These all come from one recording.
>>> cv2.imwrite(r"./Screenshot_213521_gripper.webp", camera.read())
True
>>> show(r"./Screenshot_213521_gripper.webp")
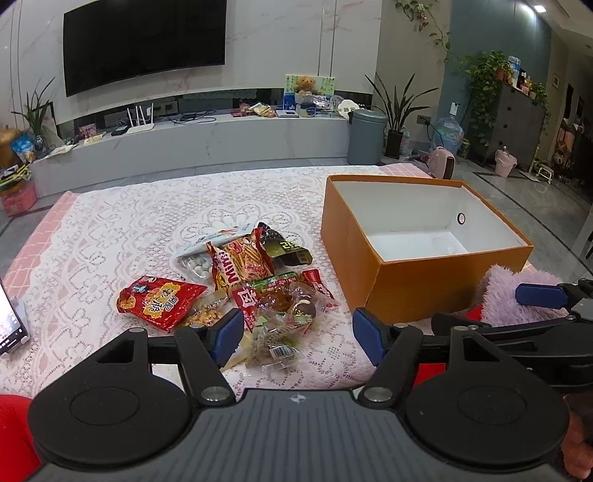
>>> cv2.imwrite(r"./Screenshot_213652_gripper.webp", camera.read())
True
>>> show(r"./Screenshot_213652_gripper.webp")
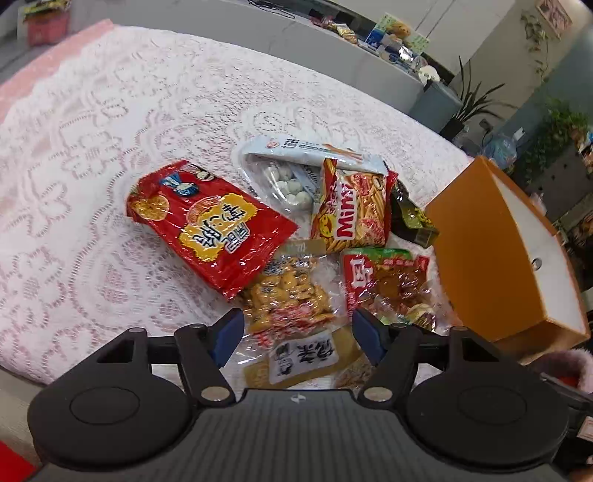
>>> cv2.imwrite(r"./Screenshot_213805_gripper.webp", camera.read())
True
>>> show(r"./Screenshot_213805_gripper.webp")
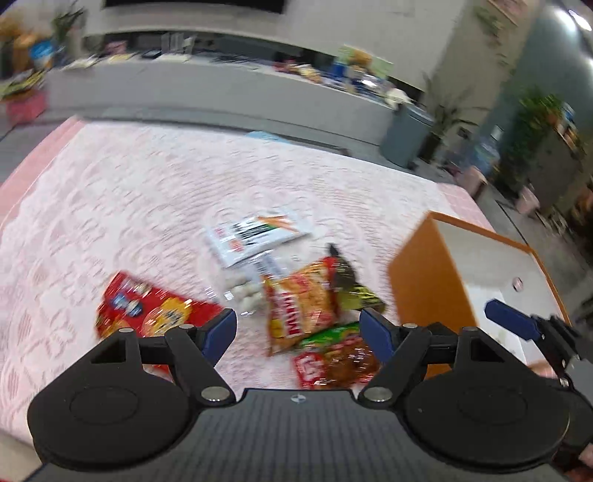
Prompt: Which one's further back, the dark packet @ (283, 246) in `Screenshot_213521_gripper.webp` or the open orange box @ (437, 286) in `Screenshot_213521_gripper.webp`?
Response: dark packet

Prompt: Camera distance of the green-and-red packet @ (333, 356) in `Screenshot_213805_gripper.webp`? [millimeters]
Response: 260

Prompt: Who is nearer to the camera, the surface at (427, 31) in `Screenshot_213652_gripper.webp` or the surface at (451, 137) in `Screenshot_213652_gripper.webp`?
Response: surface at (427, 31) in `Screenshot_213652_gripper.webp`

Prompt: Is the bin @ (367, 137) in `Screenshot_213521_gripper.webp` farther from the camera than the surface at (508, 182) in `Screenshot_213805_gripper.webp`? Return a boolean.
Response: False

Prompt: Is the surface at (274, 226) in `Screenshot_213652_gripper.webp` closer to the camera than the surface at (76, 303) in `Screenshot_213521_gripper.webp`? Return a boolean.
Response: True

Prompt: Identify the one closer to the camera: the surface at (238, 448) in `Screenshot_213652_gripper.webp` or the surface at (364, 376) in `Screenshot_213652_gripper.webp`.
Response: surface at (238, 448) in `Screenshot_213652_gripper.webp`

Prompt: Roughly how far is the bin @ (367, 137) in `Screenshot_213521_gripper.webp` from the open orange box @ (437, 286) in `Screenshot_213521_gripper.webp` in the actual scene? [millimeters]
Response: 1690

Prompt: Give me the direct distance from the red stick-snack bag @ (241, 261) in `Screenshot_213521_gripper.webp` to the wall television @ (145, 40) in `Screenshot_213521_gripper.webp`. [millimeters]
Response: 1884

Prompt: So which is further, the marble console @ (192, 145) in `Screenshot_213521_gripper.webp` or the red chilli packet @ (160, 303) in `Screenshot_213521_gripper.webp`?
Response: marble console

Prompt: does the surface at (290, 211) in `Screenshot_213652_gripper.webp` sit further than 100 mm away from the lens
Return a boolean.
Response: True

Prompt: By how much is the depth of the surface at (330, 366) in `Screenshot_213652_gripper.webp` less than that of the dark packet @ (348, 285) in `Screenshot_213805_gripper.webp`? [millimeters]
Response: 96

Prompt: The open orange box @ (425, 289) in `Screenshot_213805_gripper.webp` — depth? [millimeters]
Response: 295

